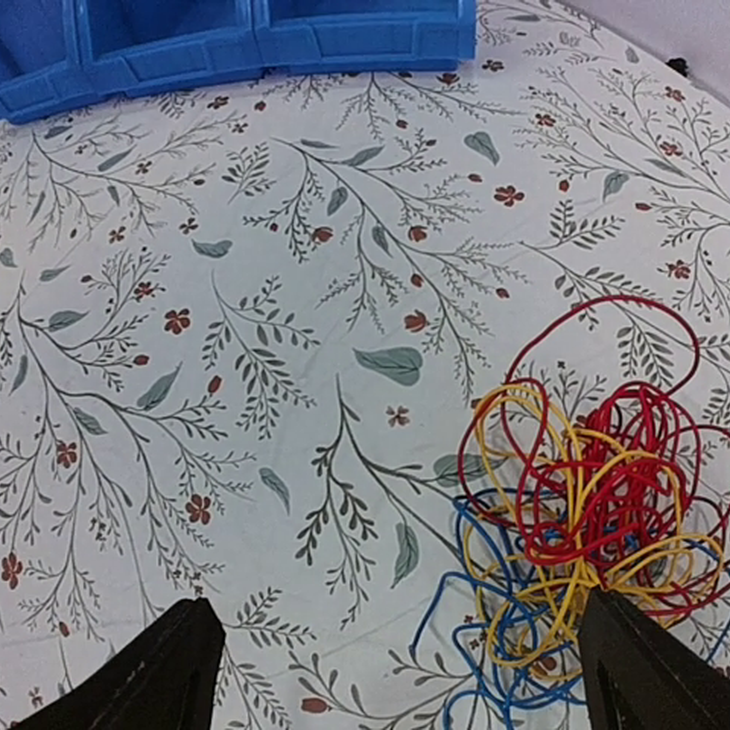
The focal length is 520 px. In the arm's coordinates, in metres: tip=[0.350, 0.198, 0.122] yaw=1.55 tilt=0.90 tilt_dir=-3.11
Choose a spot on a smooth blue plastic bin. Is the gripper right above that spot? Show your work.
Smooth blue plastic bin: at (142, 46)
Going straight down, the gripper lands at: (414, 611)
Offset right in the picture ≈ -0.191 m
Offset up in the picture ≈ 0.366 m
Picture right, in the arm's axes = (cos(yaw), sin(yaw)) = (cos(1.55), sin(1.55)) = (0.021, 1.000)
Picture up, in the arm's axes = (-sin(yaw), cos(yaw)) = (-1.000, 0.021)
Move = offset right * picture right + offset up * picture up = -0.191 * (0.021, 1.000) + 0.366 * (-1.000, 0.021) = (-0.370, -0.183) m
Goal = tip + move = (0.350, 0.198) + (-0.370, -0.183) = (-0.020, 0.015) m
Length of the move = sqrt((-0.370)^2 + (-0.183)^2) = 0.413 m
Lined up (within 0.02 m)? 0.413 >= 0.02, so no
